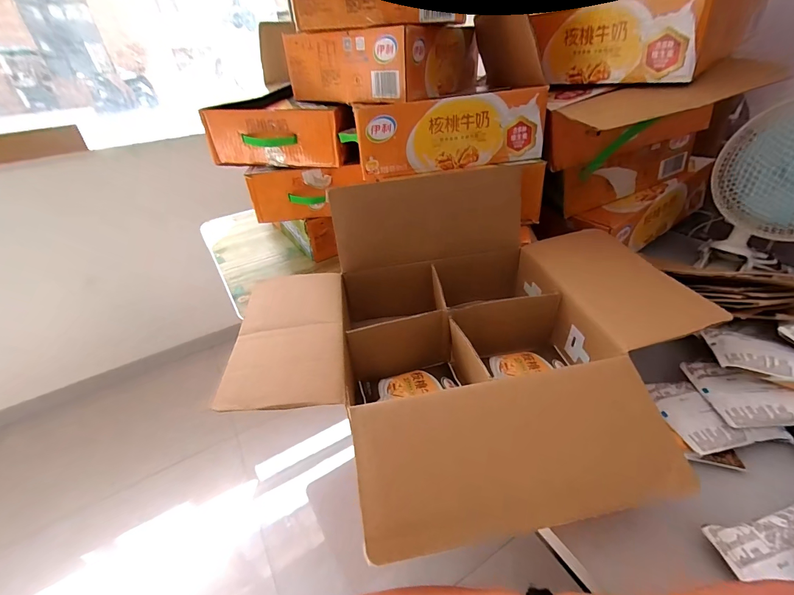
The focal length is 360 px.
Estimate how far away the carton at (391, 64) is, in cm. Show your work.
Endpoints: (288, 71), (477, 58)
Actual size ≈ 37.9 cm
Apparent size = √((477 − 288)² + (71 − 58)²) = 189 px
Distance = focal length × actual size ÷ apparent size = 360 × 37.9 ÷ 189 = 72.2 cm
